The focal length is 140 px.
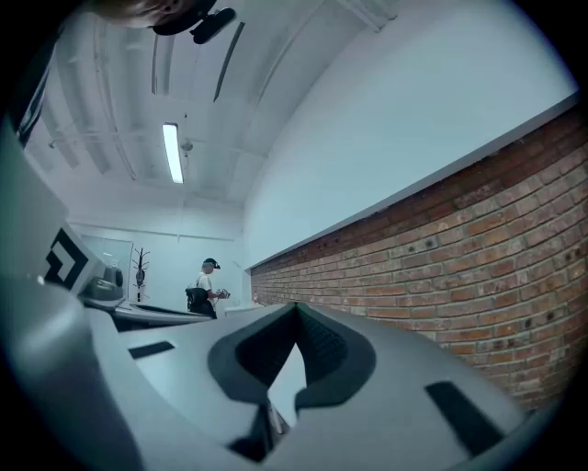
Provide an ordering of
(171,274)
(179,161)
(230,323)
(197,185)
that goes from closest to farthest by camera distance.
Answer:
(230,323) < (179,161) < (171,274) < (197,185)

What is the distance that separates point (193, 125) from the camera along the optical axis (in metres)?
1.42

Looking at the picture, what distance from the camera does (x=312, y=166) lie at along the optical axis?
102.7 cm

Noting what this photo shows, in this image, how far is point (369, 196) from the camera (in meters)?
0.61

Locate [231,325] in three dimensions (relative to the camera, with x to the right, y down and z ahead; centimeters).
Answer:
(-3.4, 4.8, 6.2)

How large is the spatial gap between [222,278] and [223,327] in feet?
10.70

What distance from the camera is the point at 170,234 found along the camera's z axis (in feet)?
8.06

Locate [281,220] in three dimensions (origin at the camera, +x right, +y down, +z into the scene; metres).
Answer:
(-0.155, -0.144, 1.431)

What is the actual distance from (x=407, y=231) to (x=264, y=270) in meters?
2.07

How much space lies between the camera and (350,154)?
71.2 centimetres

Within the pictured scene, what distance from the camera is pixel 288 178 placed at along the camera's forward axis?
1.39 meters

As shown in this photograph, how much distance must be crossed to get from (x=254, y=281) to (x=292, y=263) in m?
1.60

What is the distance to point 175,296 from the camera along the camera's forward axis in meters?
2.14

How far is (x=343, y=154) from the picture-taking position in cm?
76.1

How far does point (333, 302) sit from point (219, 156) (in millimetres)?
2754

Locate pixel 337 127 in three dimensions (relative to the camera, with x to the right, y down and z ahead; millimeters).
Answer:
(286, -743, 805)

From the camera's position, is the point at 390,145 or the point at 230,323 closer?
the point at 230,323

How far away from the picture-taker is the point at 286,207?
136.1cm

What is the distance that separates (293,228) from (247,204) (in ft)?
7.81

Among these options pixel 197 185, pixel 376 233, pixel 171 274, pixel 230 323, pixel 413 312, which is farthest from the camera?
pixel 197 185

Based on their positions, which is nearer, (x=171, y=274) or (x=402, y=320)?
(x=402, y=320)

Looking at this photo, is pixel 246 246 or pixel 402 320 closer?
pixel 402 320

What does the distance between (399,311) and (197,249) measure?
135.29 inches
